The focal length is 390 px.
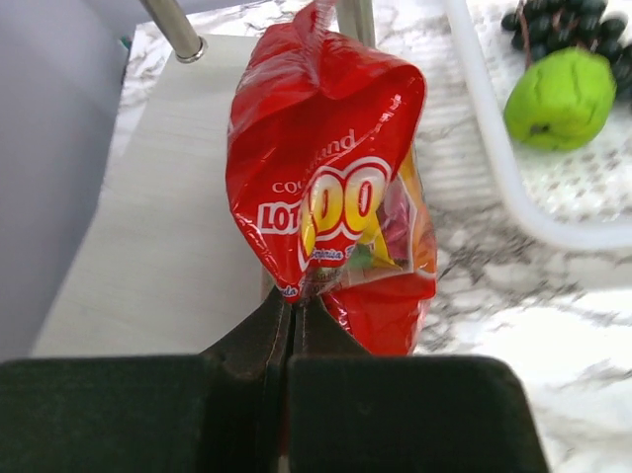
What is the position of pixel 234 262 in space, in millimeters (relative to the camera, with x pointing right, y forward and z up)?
(-58, 276, -18)

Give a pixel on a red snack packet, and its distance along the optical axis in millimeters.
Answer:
(330, 197), 101 millimeters

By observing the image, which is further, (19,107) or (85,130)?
(85,130)

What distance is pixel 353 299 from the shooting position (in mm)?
141

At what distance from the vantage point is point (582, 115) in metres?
0.255

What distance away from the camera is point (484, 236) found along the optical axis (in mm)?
307

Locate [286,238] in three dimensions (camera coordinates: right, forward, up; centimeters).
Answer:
(-0.8, 10.1, -0.1)

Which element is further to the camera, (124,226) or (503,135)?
(124,226)

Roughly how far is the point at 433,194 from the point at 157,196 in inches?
8.95

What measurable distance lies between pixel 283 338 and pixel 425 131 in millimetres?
305

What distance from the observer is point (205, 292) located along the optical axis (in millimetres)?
273

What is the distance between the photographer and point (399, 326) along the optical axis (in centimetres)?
15.4

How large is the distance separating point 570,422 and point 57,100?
532 mm

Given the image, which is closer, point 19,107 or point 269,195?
point 269,195

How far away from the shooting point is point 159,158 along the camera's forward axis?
32.3 centimetres

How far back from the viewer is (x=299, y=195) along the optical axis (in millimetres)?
100

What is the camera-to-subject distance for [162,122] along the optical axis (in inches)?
13.21

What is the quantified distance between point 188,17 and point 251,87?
440 mm
